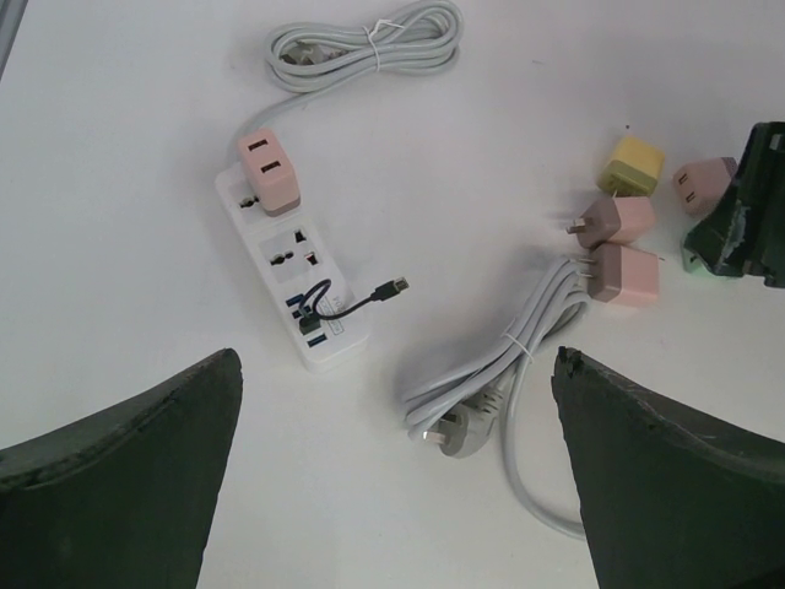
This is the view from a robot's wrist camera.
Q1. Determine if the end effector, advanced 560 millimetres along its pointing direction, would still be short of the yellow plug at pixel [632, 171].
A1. No

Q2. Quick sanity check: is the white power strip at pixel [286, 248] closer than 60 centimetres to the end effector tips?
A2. Yes

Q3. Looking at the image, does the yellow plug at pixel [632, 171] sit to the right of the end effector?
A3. Yes

